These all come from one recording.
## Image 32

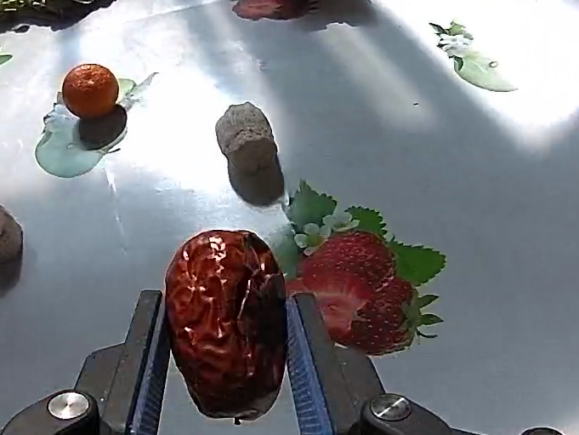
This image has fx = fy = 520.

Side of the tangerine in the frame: left.
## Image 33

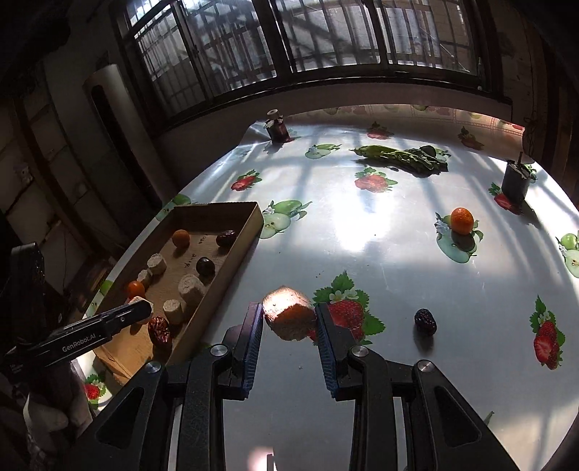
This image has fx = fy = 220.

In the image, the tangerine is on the right.
